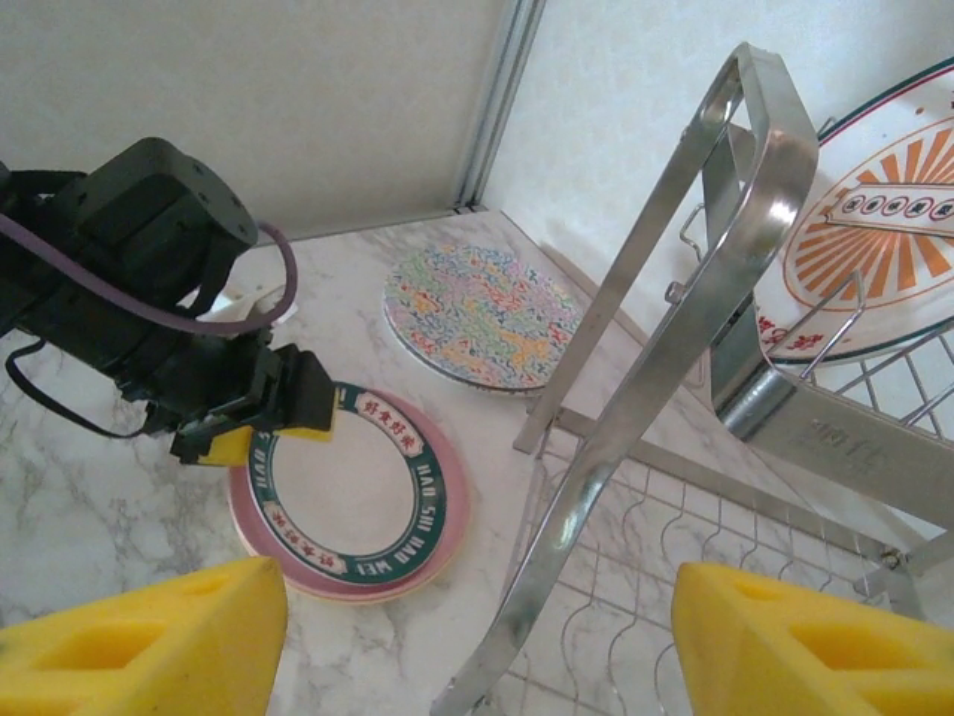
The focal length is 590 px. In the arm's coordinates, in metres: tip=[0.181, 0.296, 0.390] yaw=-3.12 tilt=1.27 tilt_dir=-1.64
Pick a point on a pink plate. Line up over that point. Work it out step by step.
Pink plate: at (260, 540)
Spot straight below the gripper: below the picture
Error right in the picture ≈ -0.075 m
Error up in the picture ≈ 0.186 m
Picture right, in the arm's axes = (cos(yaw), sin(yaw)) = (cos(-3.12), sin(-3.12)) = (-1.000, -0.022)
Picture up, in the arm's axes = (-sin(yaw), cos(yaw)) = (0.022, -1.000)
Move = error right × picture right + error up × picture up = -0.075 × (-1.000, -0.022) + 0.186 × (0.022, -1.000) = (0.079, -0.184) m
Goal = tip + move = (0.181, 0.296) + (0.079, -0.184) = (0.260, 0.112) m
Length of the move = √(0.079² + (-0.184)²) = 0.200 m
Lined up to begin with (within 0.02 m)? 0.200 ≥ 0.02, so no
